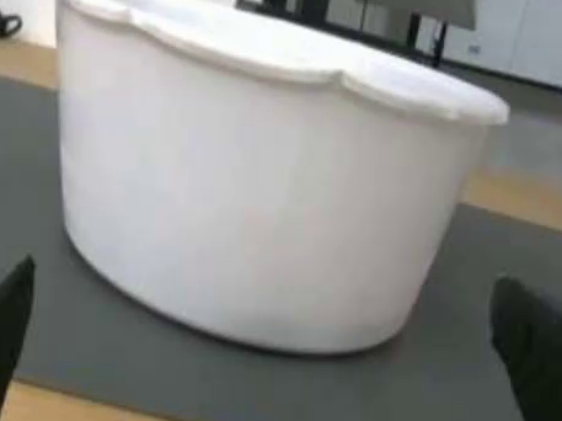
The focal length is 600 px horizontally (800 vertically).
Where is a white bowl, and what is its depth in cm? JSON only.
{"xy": [266, 172], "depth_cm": 22.3}
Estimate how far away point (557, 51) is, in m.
2.743
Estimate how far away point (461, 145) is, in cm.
24.6
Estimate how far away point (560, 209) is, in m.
0.679
